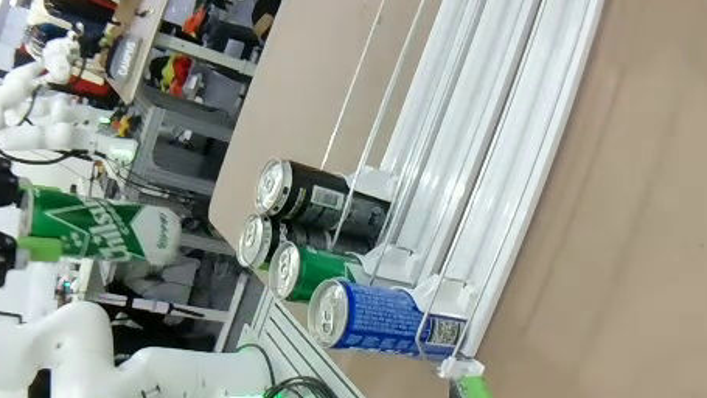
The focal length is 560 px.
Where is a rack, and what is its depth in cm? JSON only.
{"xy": [463, 167], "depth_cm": 52.0}
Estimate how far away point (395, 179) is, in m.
0.598
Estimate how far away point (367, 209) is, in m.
0.574
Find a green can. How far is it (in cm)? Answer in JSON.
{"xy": [62, 224], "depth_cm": 40.8}
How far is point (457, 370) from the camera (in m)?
0.461
